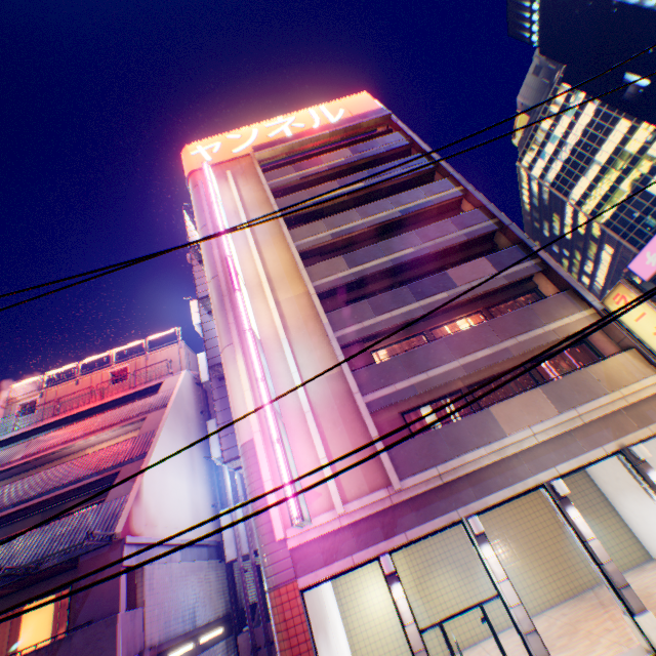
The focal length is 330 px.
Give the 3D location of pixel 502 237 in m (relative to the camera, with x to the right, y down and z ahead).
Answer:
(9.06, -4.70, 17.00)

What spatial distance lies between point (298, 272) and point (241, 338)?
4510mm

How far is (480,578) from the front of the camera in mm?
14977

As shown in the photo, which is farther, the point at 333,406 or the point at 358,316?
the point at 358,316

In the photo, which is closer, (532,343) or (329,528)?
(329,528)

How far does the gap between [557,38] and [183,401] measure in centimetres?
6829

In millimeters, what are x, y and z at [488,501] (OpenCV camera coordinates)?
(5005, 5421, 10234)

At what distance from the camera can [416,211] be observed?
1797 cm

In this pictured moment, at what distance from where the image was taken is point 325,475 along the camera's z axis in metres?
10.9

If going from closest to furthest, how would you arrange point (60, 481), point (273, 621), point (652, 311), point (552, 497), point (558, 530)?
point (273, 621) → point (552, 497) → point (652, 311) → point (60, 481) → point (558, 530)

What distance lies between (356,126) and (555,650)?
28108 millimetres

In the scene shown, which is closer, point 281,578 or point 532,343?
point 281,578

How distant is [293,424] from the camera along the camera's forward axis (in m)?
12.3

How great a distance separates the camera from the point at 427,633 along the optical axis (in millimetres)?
14172

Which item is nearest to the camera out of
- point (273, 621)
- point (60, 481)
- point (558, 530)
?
point (273, 621)

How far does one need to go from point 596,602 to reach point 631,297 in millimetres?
11682

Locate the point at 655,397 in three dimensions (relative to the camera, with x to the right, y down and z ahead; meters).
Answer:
(11.33, 2.39, 11.34)

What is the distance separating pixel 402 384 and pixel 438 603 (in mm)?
10606

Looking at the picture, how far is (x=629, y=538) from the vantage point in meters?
15.1

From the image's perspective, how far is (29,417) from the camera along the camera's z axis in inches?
789

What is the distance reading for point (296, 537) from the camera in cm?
1023

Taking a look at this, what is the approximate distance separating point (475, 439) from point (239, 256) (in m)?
14.1

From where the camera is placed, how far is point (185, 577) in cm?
1255
